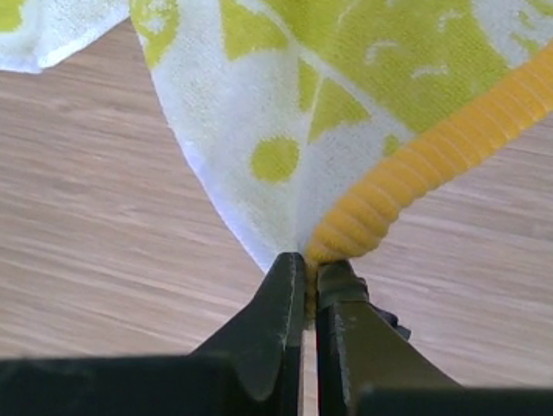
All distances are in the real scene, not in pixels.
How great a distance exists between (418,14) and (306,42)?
0.04m

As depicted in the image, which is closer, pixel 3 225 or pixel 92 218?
pixel 92 218

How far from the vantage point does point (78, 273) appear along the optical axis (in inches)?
12.58

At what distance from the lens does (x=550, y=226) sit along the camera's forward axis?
0.732ft

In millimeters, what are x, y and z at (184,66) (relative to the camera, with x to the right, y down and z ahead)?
(-32, -50, 218)

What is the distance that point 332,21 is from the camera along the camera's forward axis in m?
0.19

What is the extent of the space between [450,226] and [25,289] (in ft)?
0.76

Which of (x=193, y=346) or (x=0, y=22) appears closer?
(x=0, y=22)

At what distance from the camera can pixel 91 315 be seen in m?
0.33

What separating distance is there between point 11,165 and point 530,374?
0.26 metres

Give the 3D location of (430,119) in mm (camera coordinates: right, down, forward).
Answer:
(45, -26, 175)

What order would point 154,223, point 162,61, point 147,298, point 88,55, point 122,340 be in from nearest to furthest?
point 162,61 → point 88,55 → point 154,223 → point 147,298 → point 122,340

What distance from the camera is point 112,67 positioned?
25.1 cm

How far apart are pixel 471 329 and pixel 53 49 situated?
0.21m

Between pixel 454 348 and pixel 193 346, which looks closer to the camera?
pixel 454 348

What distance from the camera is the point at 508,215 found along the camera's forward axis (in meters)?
0.23

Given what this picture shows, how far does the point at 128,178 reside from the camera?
278 millimetres

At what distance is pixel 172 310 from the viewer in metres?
0.31

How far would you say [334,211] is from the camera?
143 millimetres

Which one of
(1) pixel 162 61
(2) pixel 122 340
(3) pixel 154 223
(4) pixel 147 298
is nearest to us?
(1) pixel 162 61

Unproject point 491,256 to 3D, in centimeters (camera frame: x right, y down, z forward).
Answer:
(8.6, 1.9, 23.8)

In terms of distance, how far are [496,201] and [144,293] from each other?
17.8 centimetres

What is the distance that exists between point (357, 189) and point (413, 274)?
12.0cm
